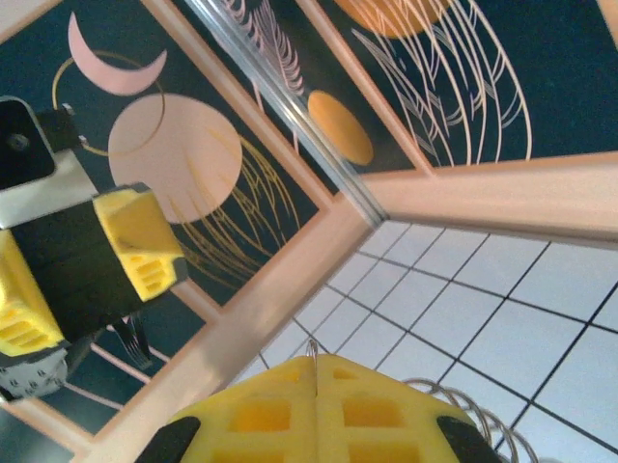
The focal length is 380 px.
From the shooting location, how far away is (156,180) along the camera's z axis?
2.464 ft

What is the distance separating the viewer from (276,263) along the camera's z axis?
0.851 metres

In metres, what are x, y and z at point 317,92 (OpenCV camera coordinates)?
(0.016, -0.269, 0.714)

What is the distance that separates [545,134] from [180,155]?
24.57 inches

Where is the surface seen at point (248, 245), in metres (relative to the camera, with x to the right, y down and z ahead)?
(-0.130, 0.022, 0.826)

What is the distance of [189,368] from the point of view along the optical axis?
80.6 centimetres

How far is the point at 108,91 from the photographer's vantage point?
2.310ft

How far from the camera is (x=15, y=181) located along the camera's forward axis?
0.641ft

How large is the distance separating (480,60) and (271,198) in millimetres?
515

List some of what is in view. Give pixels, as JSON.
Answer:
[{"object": "keyring", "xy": [474, 409]}, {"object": "thin pale wire", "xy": [313, 353]}]

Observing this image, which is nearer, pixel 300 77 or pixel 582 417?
pixel 582 417

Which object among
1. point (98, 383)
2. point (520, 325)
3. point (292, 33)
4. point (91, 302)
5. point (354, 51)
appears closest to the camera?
point (91, 302)

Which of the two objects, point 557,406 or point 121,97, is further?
point 121,97

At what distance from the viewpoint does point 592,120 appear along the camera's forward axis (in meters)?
0.361

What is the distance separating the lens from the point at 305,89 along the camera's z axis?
0.736 m

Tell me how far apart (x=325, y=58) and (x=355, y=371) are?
616 millimetres

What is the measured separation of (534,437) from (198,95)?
754mm

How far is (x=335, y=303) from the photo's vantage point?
2.428ft
